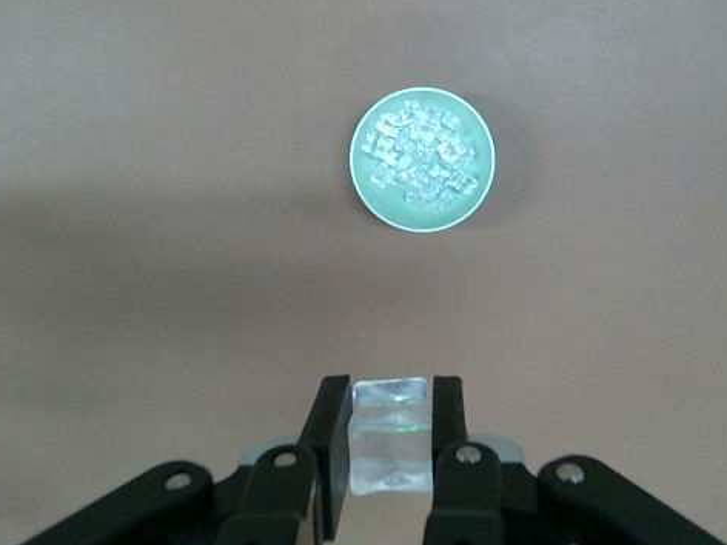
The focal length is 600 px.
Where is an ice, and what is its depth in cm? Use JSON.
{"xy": [390, 419], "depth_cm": 14.1}
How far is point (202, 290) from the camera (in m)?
0.637
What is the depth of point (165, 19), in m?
0.596
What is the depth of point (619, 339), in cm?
62.2
